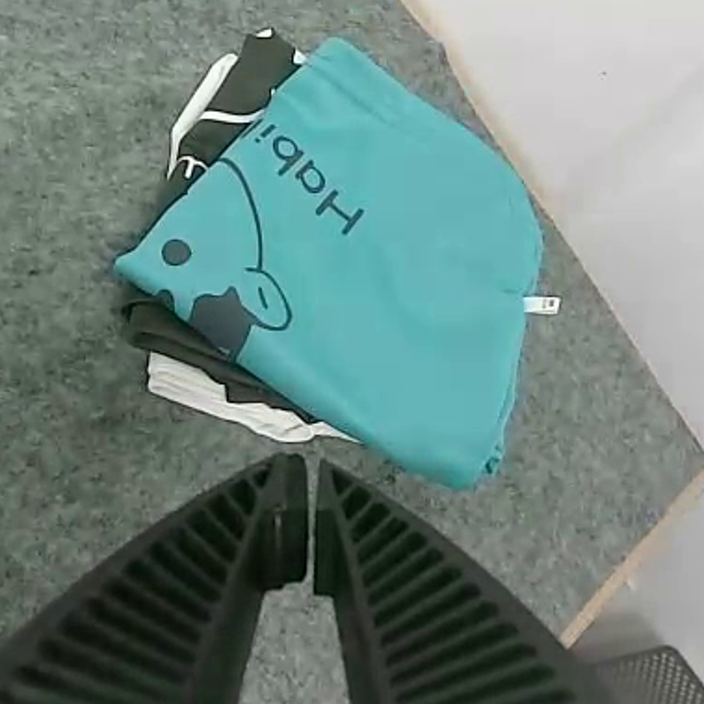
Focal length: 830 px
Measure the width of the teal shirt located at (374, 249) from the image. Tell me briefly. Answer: About 139 mm, judging by the image.
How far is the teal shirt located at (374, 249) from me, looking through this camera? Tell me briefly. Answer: 328 mm from the camera.
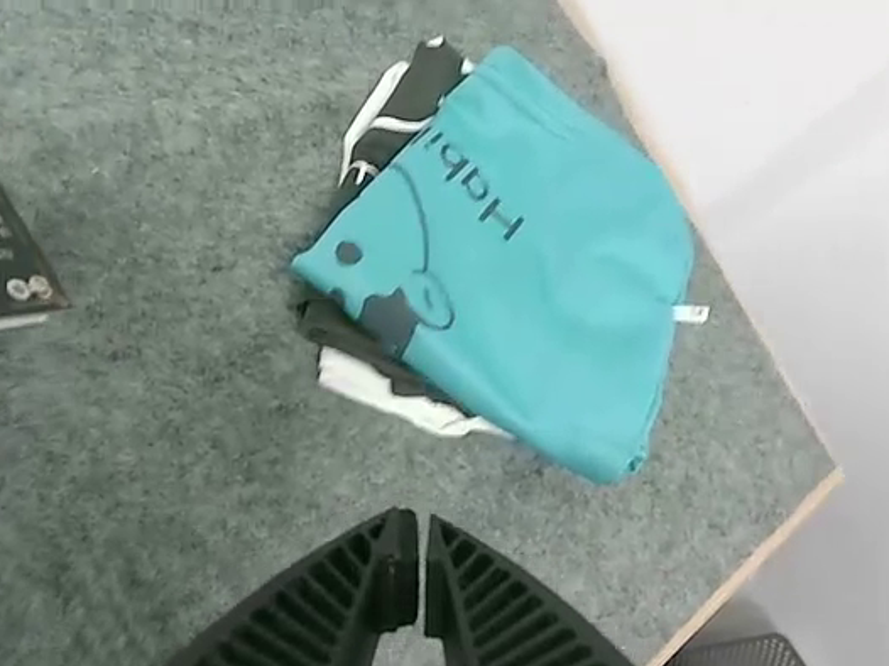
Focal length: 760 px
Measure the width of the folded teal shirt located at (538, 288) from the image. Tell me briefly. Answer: About 143 mm, judging by the image.
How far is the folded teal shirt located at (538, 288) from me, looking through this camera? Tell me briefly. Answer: 310 mm from the camera.
